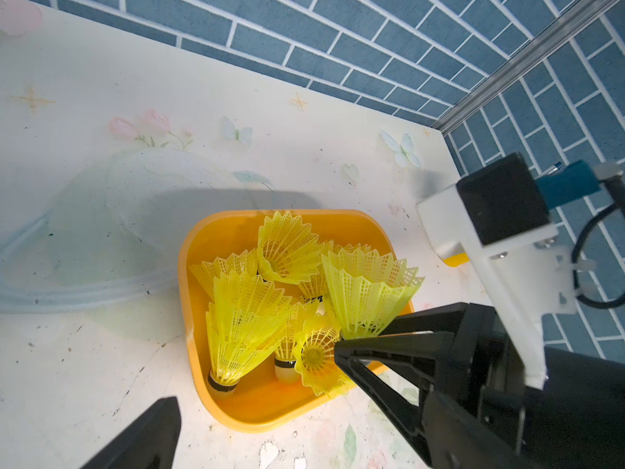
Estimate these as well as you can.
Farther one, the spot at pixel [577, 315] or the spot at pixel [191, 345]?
the spot at pixel [577, 315]
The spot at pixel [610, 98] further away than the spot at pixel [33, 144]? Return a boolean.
true
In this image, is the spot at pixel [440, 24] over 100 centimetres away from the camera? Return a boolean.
false
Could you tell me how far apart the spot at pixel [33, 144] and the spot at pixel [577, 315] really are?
approx. 87.1 centimetres
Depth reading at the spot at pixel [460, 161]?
approx. 71.4 centimetres
